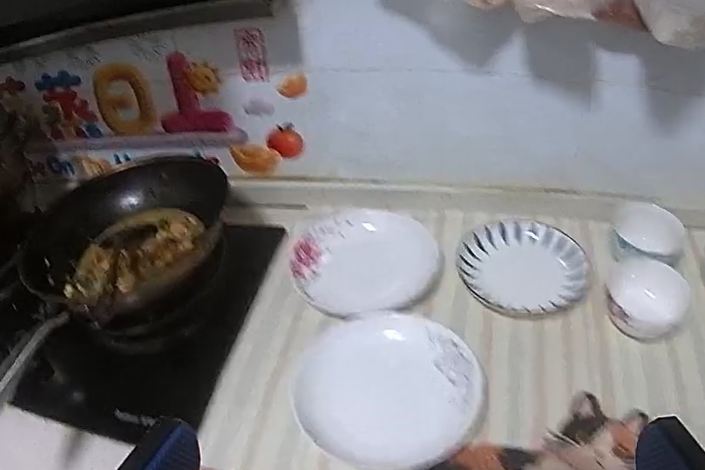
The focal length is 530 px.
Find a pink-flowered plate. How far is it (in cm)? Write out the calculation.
Position in the image: (366, 262)
Edge pixels: (293, 275), (438, 247)
Size in the image = √((438 - 293)² + (275 - 247)²) = 148 px
True size ≈ 22.2 cm
Distance from the camera = focal length · true size / size in the image = 530 · 22.2 / 148 = 79.5 cm
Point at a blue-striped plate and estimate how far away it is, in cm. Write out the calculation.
Position in the image: (523, 268)
Edge pixels: (457, 269), (591, 269)
Size in the image = 591 - 457 = 134 px
True size ≈ 19.9 cm
Distance from the camera = focal length · true size / size in the image = 530 · 19.9 / 134 = 78.7 cm
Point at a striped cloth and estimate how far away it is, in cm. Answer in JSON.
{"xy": [543, 371], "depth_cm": 62.9}
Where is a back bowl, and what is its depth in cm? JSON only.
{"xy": [649, 233], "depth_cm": 74.1}
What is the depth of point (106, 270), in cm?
66.3
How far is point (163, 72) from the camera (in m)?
0.773
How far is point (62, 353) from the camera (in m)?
0.644
